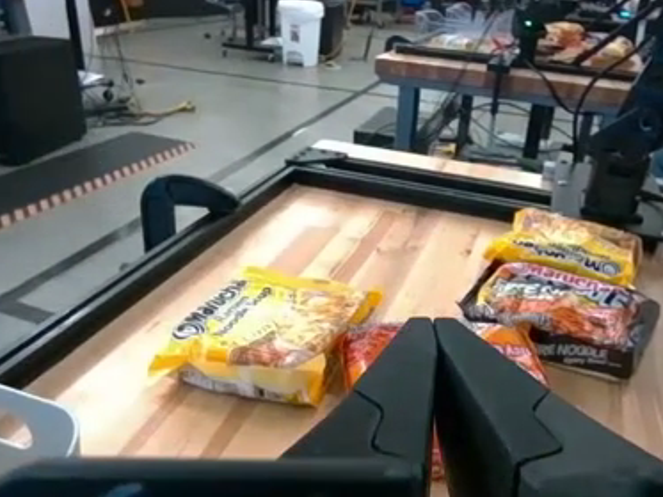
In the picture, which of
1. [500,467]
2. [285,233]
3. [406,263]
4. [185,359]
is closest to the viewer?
[500,467]

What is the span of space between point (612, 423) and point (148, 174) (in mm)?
3061

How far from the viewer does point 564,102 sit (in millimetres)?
1485

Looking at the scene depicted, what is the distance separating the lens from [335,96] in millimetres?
4862

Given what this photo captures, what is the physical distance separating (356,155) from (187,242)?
300mm

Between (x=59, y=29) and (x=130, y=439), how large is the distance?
442.5 centimetres

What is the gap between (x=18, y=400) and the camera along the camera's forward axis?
0.252 metres

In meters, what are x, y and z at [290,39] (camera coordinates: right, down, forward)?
(-0.385, -2.030, 5.642)

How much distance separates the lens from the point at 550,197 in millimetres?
649

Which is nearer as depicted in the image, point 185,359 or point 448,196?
point 185,359

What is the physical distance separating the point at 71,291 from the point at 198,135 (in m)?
1.865

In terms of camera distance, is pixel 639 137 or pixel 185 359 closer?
pixel 185 359

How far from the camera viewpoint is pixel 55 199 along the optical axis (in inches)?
111.58

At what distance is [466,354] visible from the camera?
0.086 metres

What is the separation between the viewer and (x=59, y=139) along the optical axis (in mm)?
3429

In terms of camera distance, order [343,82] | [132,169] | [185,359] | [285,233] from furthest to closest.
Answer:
1. [343,82]
2. [132,169]
3. [285,233]
4. [185,359]

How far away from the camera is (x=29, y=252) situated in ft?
7.779

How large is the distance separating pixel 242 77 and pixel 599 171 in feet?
16.726

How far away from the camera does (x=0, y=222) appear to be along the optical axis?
2603mm

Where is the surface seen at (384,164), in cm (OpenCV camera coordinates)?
(7.0, -10.8, 73.5)

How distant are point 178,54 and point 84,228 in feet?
11.796

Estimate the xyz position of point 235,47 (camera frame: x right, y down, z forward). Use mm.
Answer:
(-995, -2126, 6165)

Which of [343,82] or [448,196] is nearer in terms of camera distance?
[448,196]
